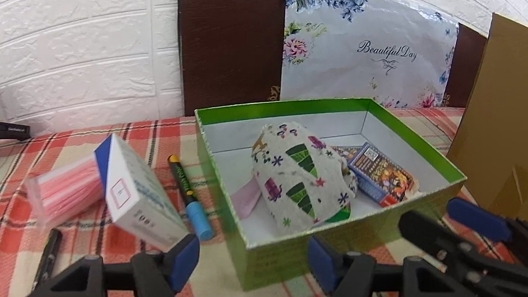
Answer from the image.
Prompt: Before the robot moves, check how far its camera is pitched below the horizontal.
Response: Approximately 33 deg

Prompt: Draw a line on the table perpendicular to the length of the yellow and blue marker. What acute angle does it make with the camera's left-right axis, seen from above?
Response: Approximately 32 deg

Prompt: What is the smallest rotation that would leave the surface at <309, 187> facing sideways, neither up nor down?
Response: Approximately 51 deg

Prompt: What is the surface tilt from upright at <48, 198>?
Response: Approximately 79 deg

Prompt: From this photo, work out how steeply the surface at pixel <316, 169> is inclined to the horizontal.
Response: Approximately 19 deg

